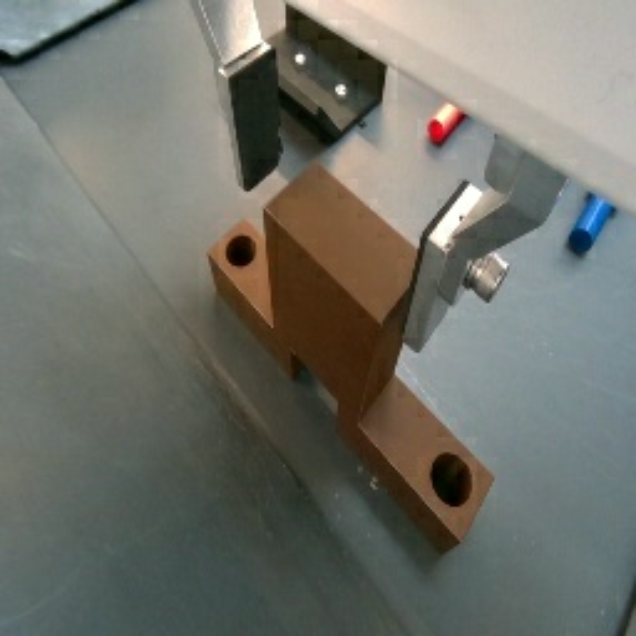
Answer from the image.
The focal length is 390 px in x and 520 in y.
pixel x=165, y=555 z-depth (millimetres) = 138
pixel x=634, y=227 range from camera (millimetres) = 285
straight-line distance pixel x=165, y=555 to pixel x=33, y=286 (millimetres) = 125
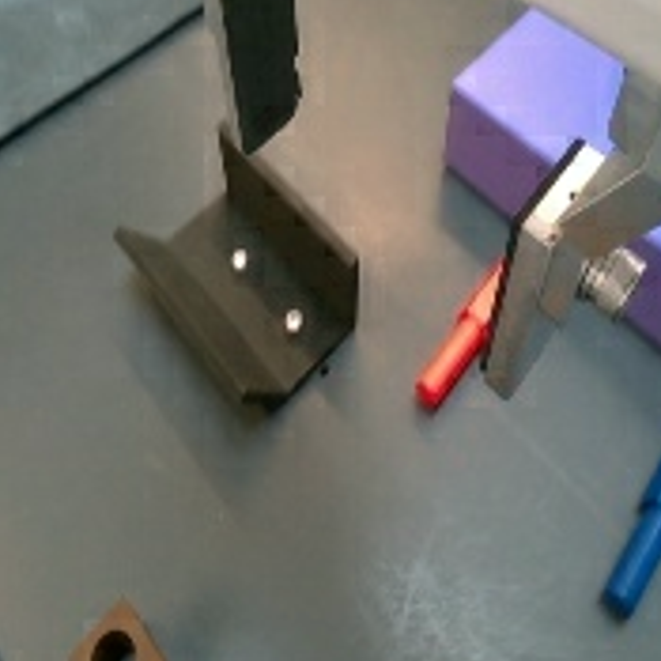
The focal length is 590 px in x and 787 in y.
pixel x=96, y=598 z-depth (millimetres) = 295
pixel x=594, y=92 range from camera (millimetres) = 372
straight-line distance pixel x=568, y=115 to pixel x=594, y=92 (millimetres) = 27
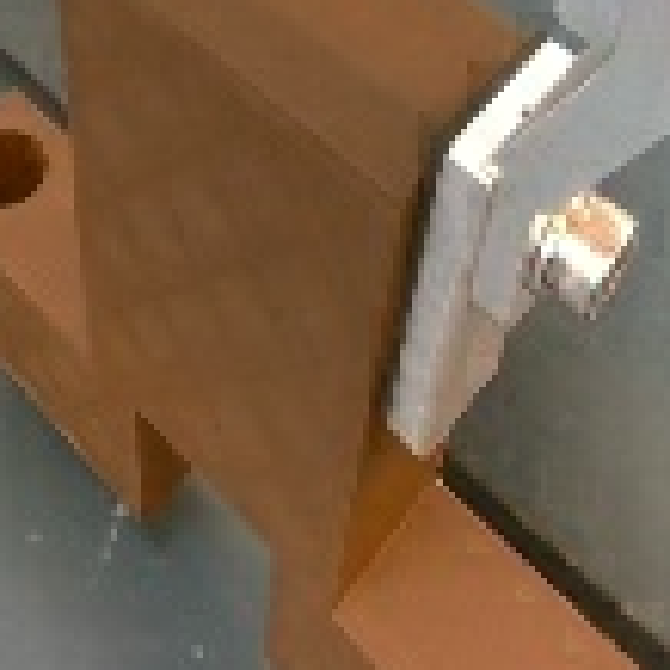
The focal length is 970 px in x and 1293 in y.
pixel x=414, y=642 z-depth (millimetres) = 173
pixel x=451, y=642 range from camera (millimetres) = 174
straight-line distance pixel x=310, y=445 to pixel x=224, y=587 (millimetres) = 68
